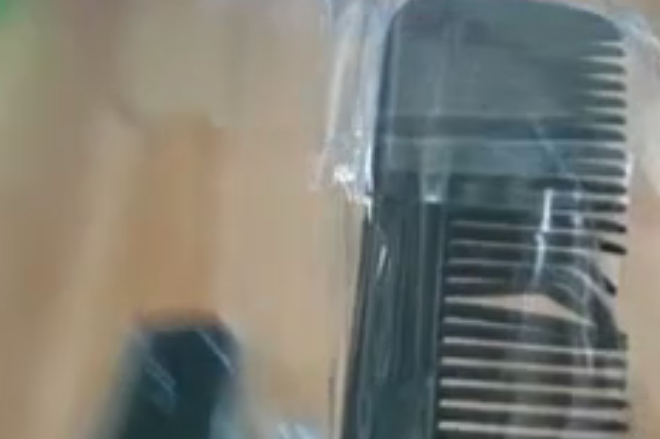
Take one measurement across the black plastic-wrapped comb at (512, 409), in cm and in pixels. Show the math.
Actual size ~ 2.9 cm
Edges: (344, 409), (627, 409)
Apparent size = 627 - 344 = 283 px
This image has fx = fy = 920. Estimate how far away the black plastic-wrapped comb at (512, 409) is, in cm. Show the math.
Distance = focal length * actual size / apparent size = 920 * 2.9 / 283 = 9.4 cm
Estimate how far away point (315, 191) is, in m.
0.346
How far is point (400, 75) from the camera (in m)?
0.102
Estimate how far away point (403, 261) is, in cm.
9.7
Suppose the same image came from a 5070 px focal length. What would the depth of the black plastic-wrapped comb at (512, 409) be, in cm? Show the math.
Distance = focal length * actual size / apparent size = 5070 * 2.9 / 283 = 52.0 cm
